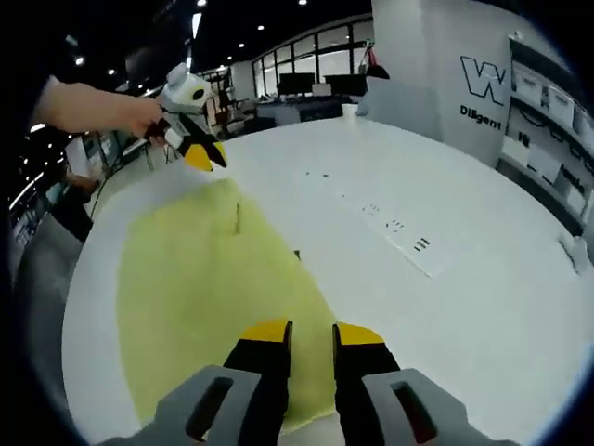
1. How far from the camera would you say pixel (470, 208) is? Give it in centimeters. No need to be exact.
25
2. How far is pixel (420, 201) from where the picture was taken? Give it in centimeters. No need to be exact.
27
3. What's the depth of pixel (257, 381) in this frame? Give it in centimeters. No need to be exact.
5
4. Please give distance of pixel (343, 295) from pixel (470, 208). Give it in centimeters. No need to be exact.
28
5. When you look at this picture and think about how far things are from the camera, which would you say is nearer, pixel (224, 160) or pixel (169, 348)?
pixel (169, 348)
